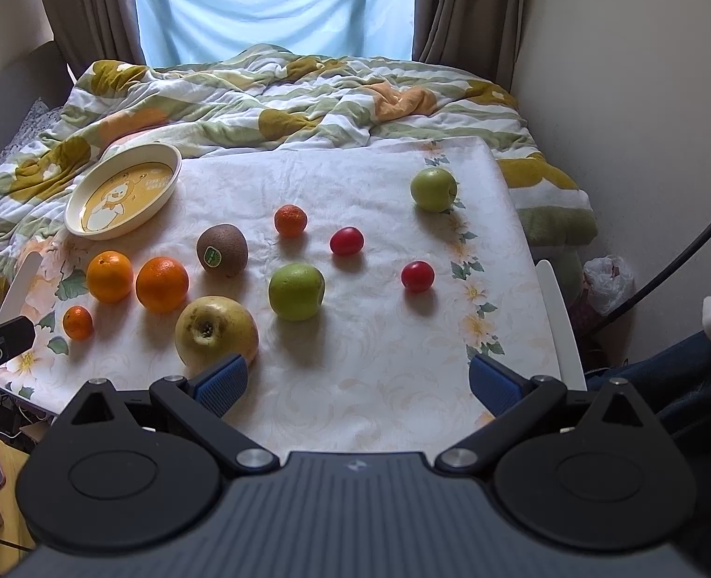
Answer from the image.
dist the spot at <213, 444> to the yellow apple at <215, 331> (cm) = 20
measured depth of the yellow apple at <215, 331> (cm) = 25
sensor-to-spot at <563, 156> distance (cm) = 91
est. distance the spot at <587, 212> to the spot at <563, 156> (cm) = 49
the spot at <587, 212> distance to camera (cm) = 56
